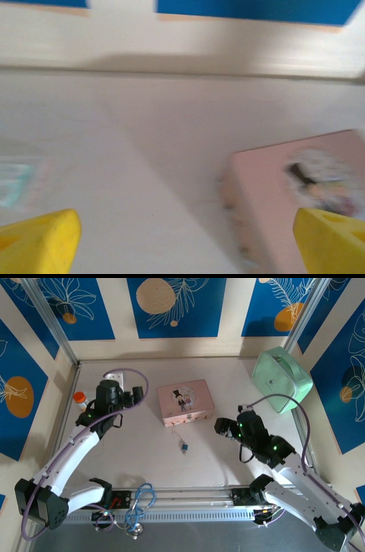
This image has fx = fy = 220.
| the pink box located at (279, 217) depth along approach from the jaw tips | 13.3 cm. |
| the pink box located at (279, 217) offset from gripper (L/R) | Right 11.6 cm. |
